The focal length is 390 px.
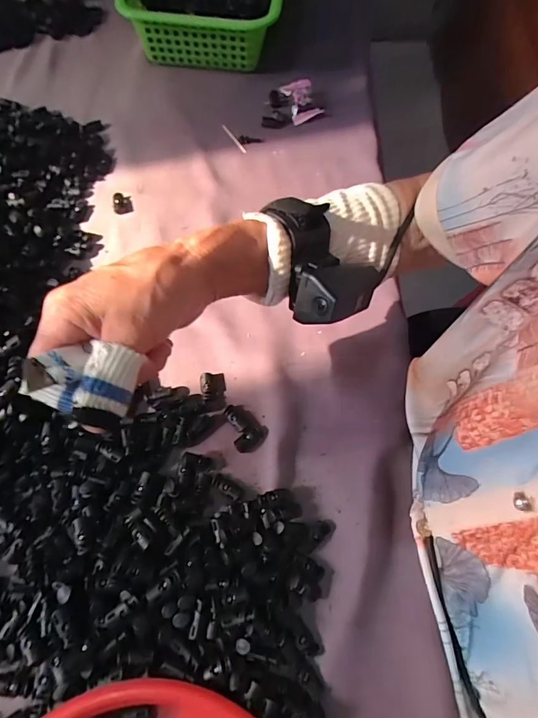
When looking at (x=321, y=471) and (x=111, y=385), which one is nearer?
(x=111, y=385)

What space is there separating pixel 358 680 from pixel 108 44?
82.5 cm

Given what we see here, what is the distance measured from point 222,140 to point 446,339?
0.396 m

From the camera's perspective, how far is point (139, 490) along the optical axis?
0.326 m

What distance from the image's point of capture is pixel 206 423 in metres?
0.364

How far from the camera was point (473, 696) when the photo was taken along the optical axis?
0.307m

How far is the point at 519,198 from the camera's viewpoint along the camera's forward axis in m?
0.236

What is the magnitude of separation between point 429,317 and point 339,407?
189 mm

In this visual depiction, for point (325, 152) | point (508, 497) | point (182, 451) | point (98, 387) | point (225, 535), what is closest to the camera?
point (98, 387)

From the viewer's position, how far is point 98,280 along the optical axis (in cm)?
19.6

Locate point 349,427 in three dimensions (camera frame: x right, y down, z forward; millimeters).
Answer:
(73, 64, 374)

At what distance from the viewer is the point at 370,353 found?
41.5 cm

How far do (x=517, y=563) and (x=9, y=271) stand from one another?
1.589 feet

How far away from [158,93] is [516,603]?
2.190 feet

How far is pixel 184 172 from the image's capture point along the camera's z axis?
49.5 centimetres

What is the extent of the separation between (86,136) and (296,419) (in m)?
0.458

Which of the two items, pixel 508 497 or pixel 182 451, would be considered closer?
pixel 508 497

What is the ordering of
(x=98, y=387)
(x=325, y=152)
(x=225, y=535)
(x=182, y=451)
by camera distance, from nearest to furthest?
1. (x=98, y=387)
2. (x=225, y=535)
3. (x=182, y=451)
4. (x=325, y=152)

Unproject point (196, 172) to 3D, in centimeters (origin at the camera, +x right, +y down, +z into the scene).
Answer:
(-9.5, -23.7, 49.5)

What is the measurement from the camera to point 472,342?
0.301 m

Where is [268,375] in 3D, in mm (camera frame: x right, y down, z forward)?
(-3, 17, 392)

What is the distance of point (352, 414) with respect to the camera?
38.0 cm
